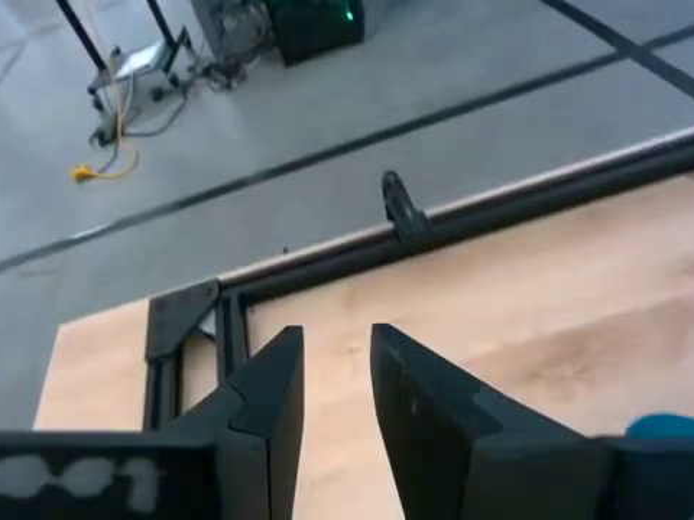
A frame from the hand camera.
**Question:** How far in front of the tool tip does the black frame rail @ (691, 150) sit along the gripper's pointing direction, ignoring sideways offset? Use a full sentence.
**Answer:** The fingertips would draw even with the black frame rail @ (691, 150) after a forward move of 25.1 centimeters.

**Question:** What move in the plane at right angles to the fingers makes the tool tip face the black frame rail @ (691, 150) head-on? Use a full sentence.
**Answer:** Pointing the fingers straight at the black frame rail @ (691, 150) calls for a shift of 27.7 centimeters right and 1.8 centimeters up.

